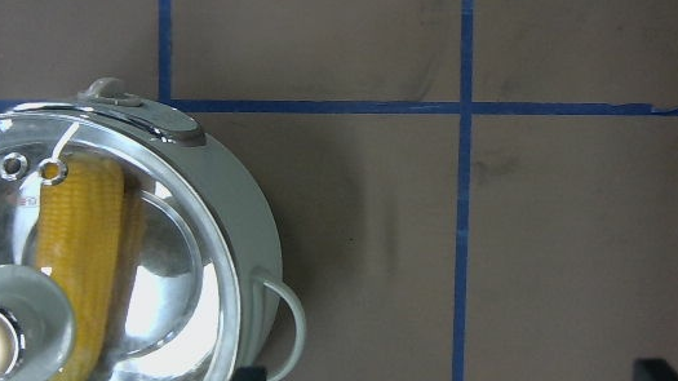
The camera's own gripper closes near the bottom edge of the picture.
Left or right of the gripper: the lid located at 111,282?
left
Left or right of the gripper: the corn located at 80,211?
left
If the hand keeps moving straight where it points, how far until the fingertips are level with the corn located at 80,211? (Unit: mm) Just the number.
233
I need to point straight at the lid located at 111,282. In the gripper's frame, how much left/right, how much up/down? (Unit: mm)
left: 212, down: 53
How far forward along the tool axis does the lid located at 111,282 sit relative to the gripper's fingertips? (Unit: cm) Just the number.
24.8
